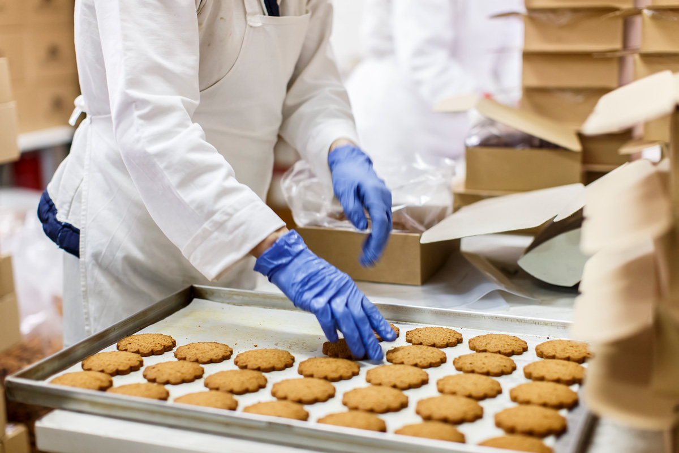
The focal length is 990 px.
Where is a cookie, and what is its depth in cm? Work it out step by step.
Pixel: (530, 421)
Edges: (495, 418), (564, 423)
Size in the image = √((564 − 495)² + (423 − 418)²) = 69 px
Physical size ≈ 8.1 cm
Depth = focal length × physical size ÷ size in the image = 990 × 8.1 ÷ 69 = 116.2 cm
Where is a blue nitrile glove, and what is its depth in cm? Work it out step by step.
Pixel: (325, 295)
Edges: (269, 247), (381, 347)
Size in the image = √((381 − 269)² + (347 − 247)²) = 150 px
Physical size ≈ 20.4 cm
Depth = focal length × physical size ÷ size in the image = 990 × 20.4 ÷ 150 = 134.6 cm
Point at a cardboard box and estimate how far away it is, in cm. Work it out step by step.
Pixel: (394, 257)
Edges: (306, 245), (444, 263)
Size in the image = √((444 − 306)² + (263 − 245)²) = 139 px
Physical size ≈ 23.9 cm
Depth = focal length × physical size ÷ size in the image = 990 × 23.9 ÷ 139 = 170.2 cm
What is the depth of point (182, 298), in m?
1.547
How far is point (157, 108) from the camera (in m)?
1.327
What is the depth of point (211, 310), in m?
1.534
